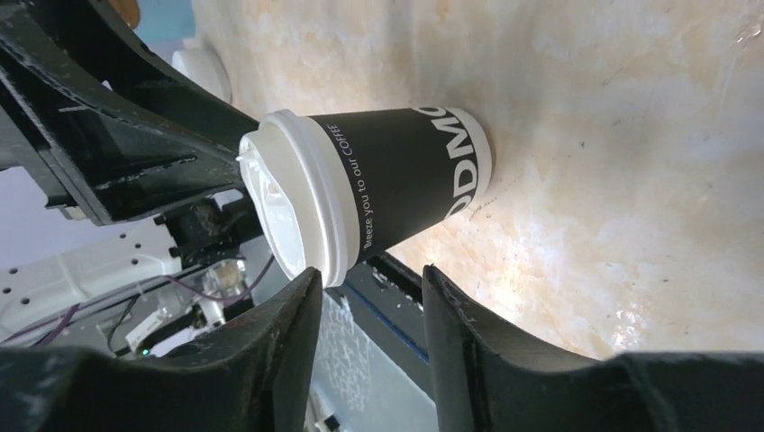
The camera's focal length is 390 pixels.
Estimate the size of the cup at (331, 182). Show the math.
Physical size ≈ 12.4 cm
Edges: (262, 225), (454, 108)
Size in the image = √((454 - 262)² + (225 - 108)²) = 225 px
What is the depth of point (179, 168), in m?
0.205
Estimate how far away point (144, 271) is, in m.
0.462
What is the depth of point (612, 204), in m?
0.180
